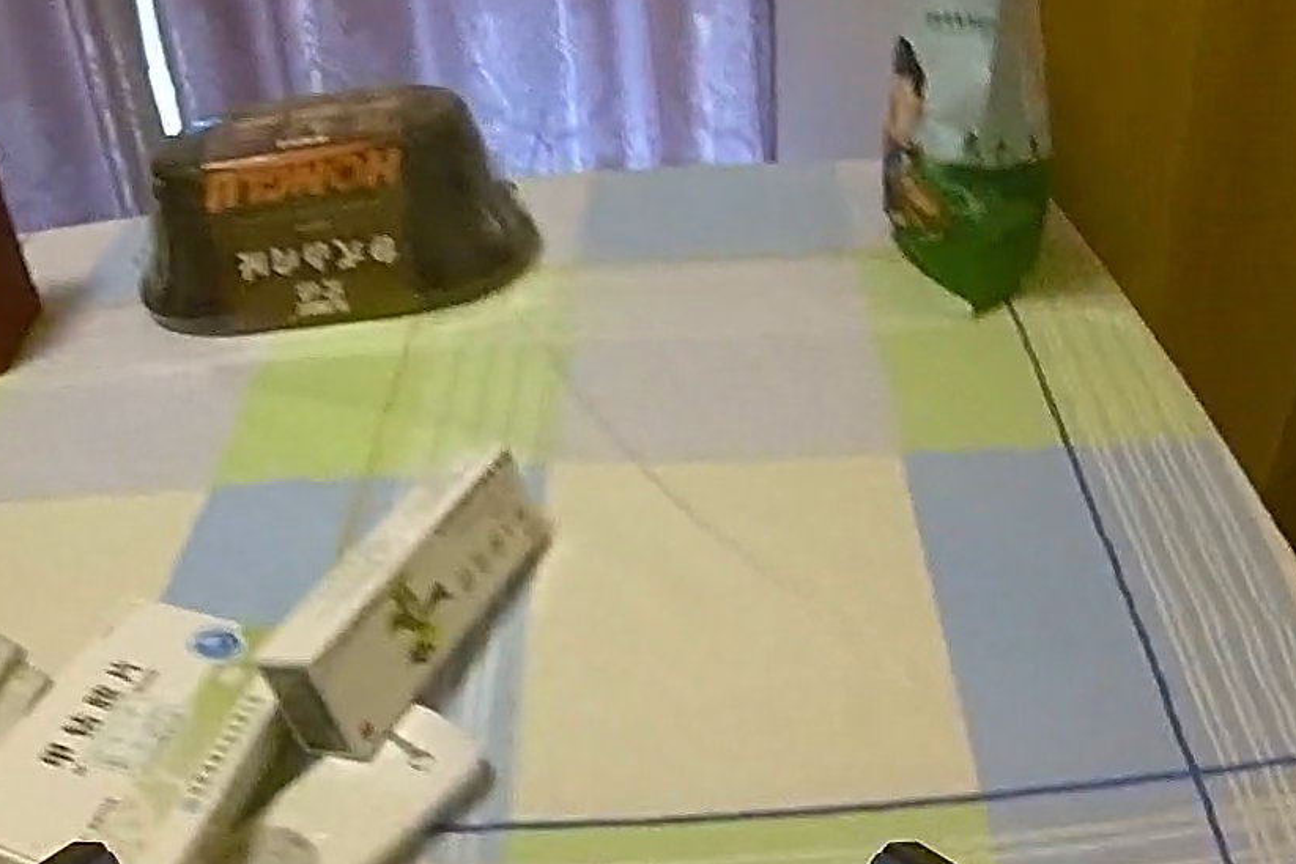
A gripper closing on the narrow box needs an opening of about 5.1 cm.
